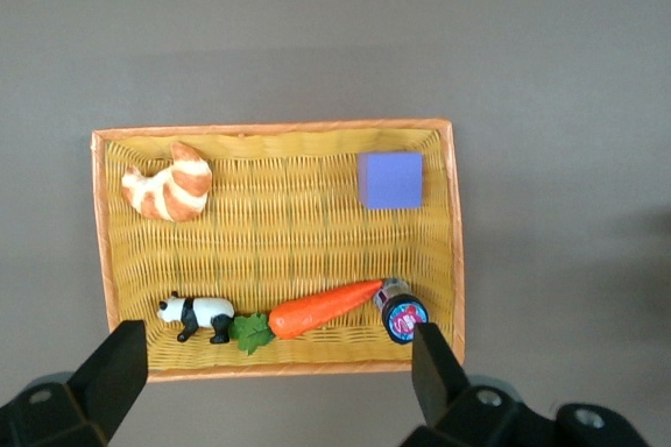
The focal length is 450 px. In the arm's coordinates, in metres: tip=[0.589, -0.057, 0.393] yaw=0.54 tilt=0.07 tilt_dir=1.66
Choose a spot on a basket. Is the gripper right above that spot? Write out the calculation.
Basket: pixel (284, 231)
Spot straight below the gripper: (289, 222)
Error right in the image ≈ -0.007 m
Error up in the image ≈ -0.010 m
Image right, in the arm's axes = (cos(yaw), sin(yaw)) = (cos(0.54), sin(0.54)) = (0.858, 0.514)
Image up, in the arm's axes = (-sin(yaw), cos(yaw)) = (-0.514, 0.858)
Move = error right × image right + error up × image up = -0.007 × (0.858, 0.514) + (-0.010) × (-0.514, 0.858) = (-0.001, -0.012) m
Target = tip + move = (0.589, -0.057) + (-0.001, -0.012) = (0.588, -0.069) m
Length of the move = √((-0.001)² + (-0.012)²) = 0.012 m
Lined up (within 0.02 m)? 0.012 < 0.02, so yes
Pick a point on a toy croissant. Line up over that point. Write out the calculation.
Toy croissant: pixel (170, 196)
Spot straight below the gripper: (289, 222)
Error right in the image ≈ -0.132 m
Error up in the image ≈ 0.038 m
Image right, in the arm's axes = (cos(yaw), sin(yaw)) = (cos(0.54), sin(0.54)) = (0.858, 0.514)
Image up, in the arm's axes = (-sin(yaw), cos(yaw)) = (-0.514, 0.858)
Move = error right × image right + error up × image up = -0.132 × (0.858, 0.514) + 0.038 × (-0.514, 0.858) = (-0.133, -0.035) m
Target = tip + move = (0.589, -0.057) + (-0.133, -0.035) = (0.456, -0.092) m
Length of the move = √((-0.133)² + (-0.035)²) = 0.138 m
Lined up before the move (within 0.02 m)? 0.138 ≥ 0.02, so no
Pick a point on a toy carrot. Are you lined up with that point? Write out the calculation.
Toy carrot: pixel (299, 316)
Spot straight below the gripper: (289, 222)
Error right in the image ≈ 0.010 m
Error up in the image ≈ -0.108 m
Image right, in the arm's axes = (cos(yaw), sin(yaw)) = (cos(0.54), sin(0.54)) = (0.858, 0.514)
Image up, in the arm's axes = (-sin(yaw), cos(yaw)) = (-0.514, 0.858)
Move = error right × image right + error up × image up = 0.010 × (0.858, 0.514) + (-0.108) × (-0.514, 0.858) = (0.064, -0.088) m
Target = tip + move = (0.589, -0.057) + (0.064, -0.088) = (0.653, -0.145) m
Length of the move = √(0.064² + (-0.088)²) = 0.109 m
Lined up (within 0.02 m)? 0.109 ≥ 0.02, so no
